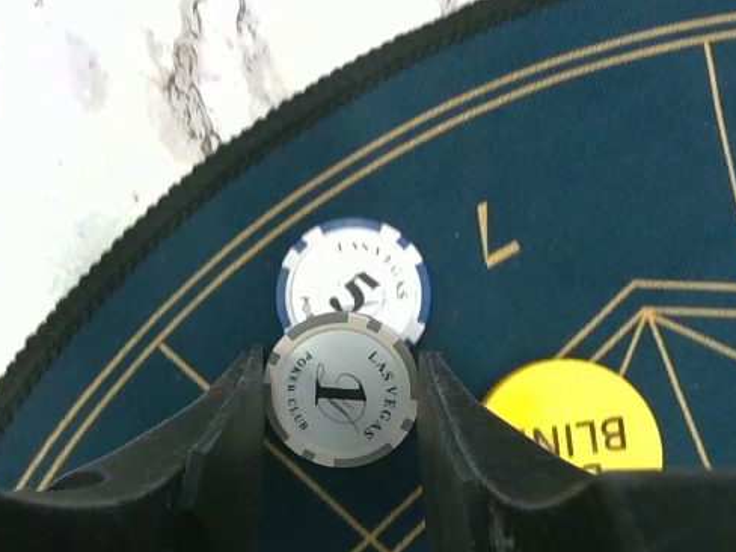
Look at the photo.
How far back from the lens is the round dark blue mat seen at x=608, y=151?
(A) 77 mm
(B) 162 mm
B
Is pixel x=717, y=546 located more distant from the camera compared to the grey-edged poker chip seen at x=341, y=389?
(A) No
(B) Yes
A
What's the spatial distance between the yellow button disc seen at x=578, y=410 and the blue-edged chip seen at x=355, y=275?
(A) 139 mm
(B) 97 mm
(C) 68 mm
C
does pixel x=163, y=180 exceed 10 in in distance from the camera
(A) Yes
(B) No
B
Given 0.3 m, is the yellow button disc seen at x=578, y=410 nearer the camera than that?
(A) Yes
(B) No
A
